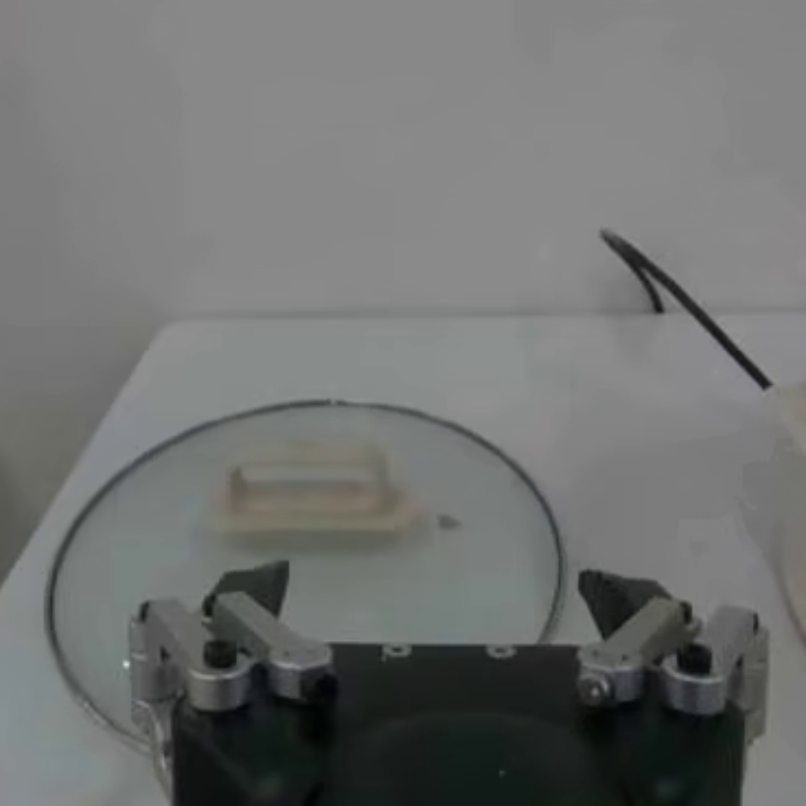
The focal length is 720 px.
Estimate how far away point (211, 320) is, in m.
0.64
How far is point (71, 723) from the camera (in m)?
0.32
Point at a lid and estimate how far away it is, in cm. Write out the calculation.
Position in the image: (362, 491)
Endpoints: (48, 611), (535, 490)
Apparent size = √((535 − 48)² + (611 − 490)²) = 502 px
Actual size ≈ 27.8 cm
Depth = focal length × actual size ÷ apparent size = 720 × 27.8 ÷ 502 = 39.9 cm
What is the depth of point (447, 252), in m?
0.62
